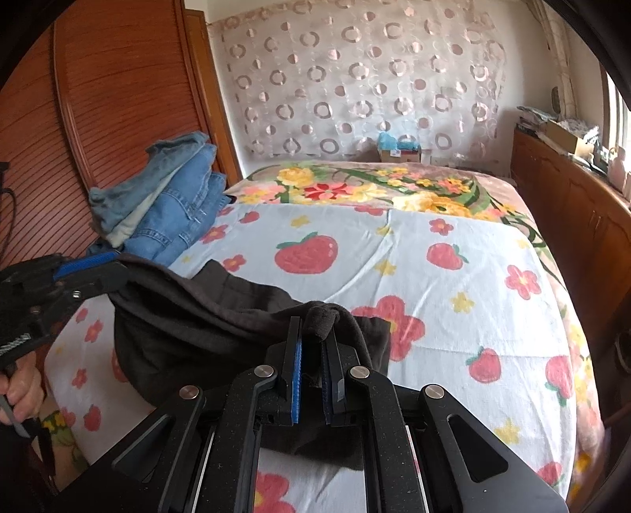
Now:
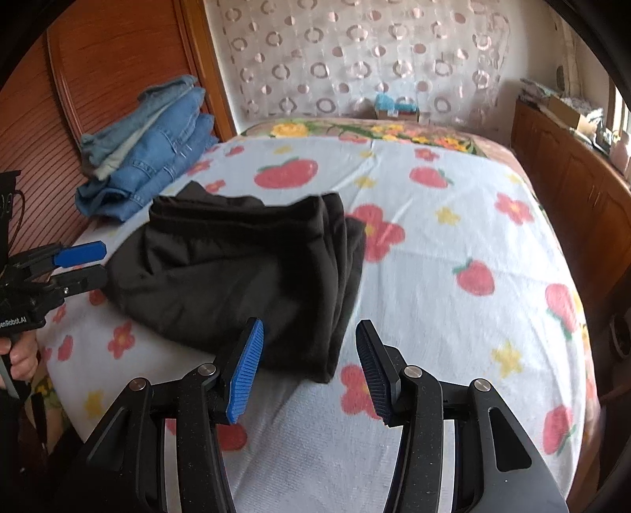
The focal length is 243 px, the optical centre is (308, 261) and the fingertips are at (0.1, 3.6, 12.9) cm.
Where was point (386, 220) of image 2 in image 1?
[407, 314]
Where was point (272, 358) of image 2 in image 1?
[311, 450]
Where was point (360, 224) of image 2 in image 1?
[386, 326]
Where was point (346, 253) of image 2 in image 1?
[375, 361]
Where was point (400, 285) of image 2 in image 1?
[420, 380]
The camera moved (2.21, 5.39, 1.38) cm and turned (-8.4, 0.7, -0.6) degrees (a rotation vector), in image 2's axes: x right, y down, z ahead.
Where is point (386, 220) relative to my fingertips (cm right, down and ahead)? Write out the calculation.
Same point in image 1: (407, 314)
Lens distortion: too large to triangulate
Depth ≈ 20.1 cm
Right of the camera ≈ 6.7 cm
Down from the camera ≈ -3.5 cm
From the fingertips = (right, down, depth) - fingertips = (6.7, -3.5, 20.1) - (0.1, 3.6, 12.9) = (6.6, -7.1, 7.2) cm
Between the fingers? no
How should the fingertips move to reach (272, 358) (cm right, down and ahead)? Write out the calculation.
Same point in image 1: (311, 450)
Lens distortion: too large to triangulate
Depth ≈ 12.7 cm
Right of the camera ≈ -2.0 cm
Down from the camera ≈ 5.4 cm
From the fingertips = (right, down, depth) - fingertips = (-2.0, 5.4, 12.7) - (0.1, 3.6, 12.9) = (-2.1, 1.8, -0.2) cm
Between the fingers? maybe
